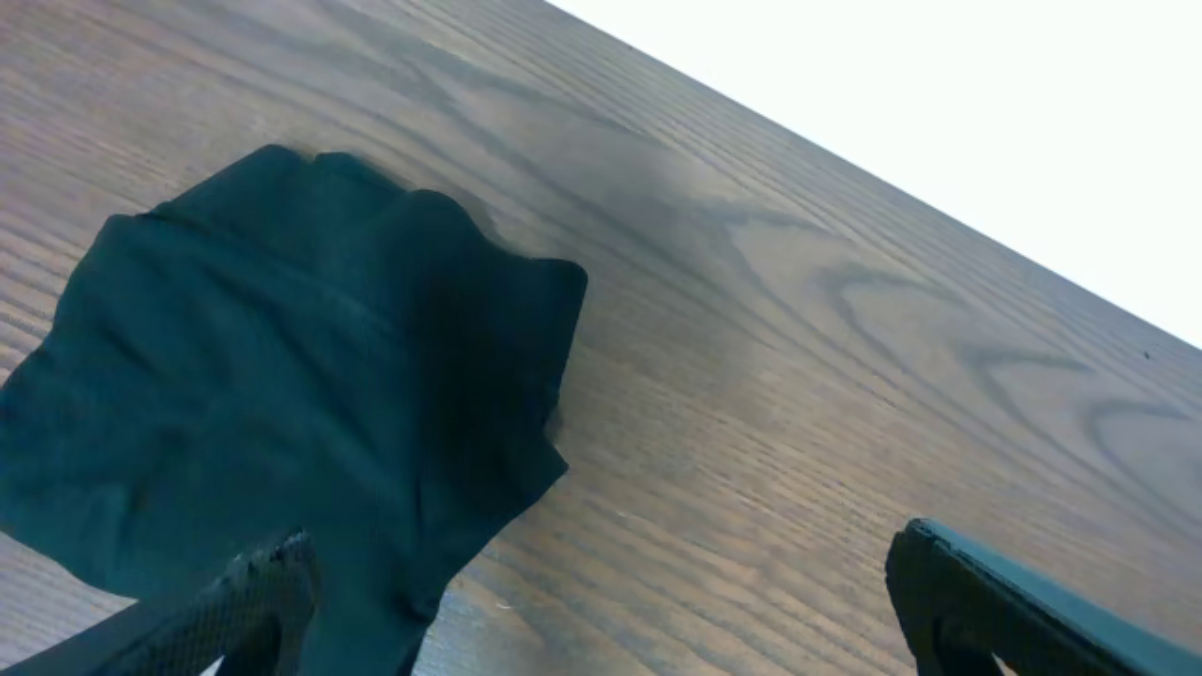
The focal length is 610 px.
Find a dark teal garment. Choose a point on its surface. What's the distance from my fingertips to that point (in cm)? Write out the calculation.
Where the fingertips would meet: pixel (600, 555), depth: about 9.5 cm
Dark teal garment: pixel (290, 374), depth: about 23.9 cm
Forward = object depth - fingertip depth = 23.9 - 9.5 = 14.4 cm
Right of the fingertips: about -12.4 cm
Down from the fingertips: about -2.0 cm
Straight-line distance = sqrt(forward^2 + right^2 + down^2) = sqrt(14.4^2 + (-12.4)^2 + (-2.0)^2) = 19.1 cm
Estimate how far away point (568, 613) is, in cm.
28.4
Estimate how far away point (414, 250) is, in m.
0.266
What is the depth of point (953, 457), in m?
0.371
